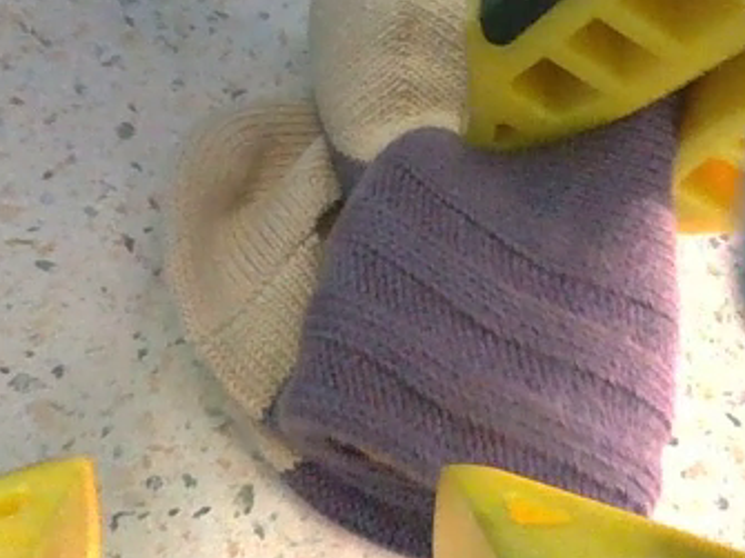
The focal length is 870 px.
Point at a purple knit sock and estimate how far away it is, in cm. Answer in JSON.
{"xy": [492, 323], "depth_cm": 10.9}
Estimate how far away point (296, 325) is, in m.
0.138
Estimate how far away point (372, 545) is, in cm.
14.5
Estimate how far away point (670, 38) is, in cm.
10.3
